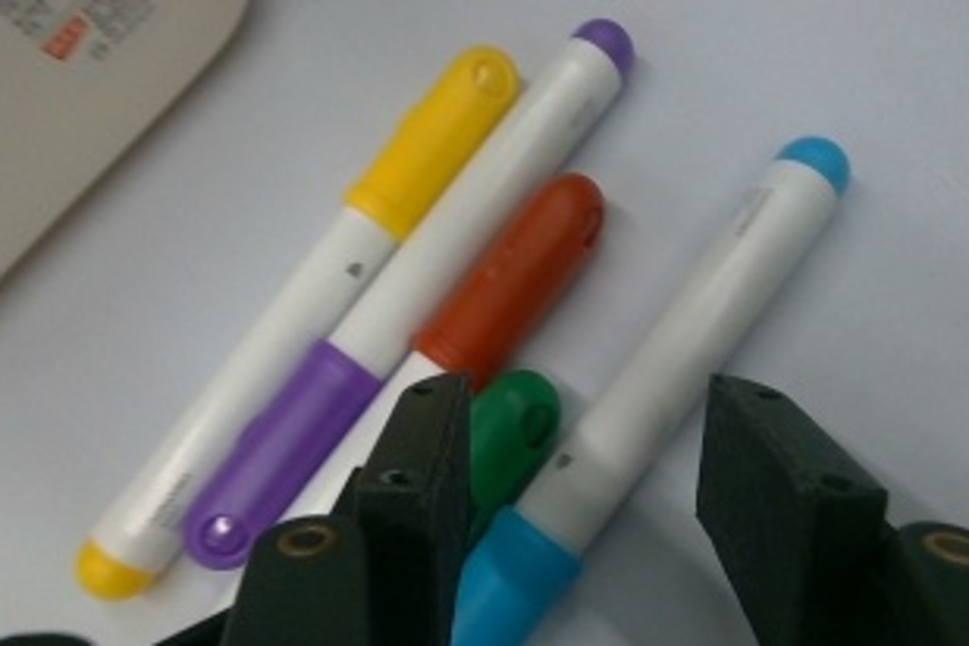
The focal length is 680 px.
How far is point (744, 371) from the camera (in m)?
0.129
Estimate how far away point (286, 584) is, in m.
0.060
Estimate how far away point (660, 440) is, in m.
0.121
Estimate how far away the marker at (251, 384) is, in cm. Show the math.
True span ≈ 13.5 cm
Edge pixels: (94, 595), (500, 53)
Span in the image = √((500 - 94)² + (595 - 53)²) = 677 px
Depth = focal length · true span / span in the image = 680 · 13.5 / 677 = 13.6 cm
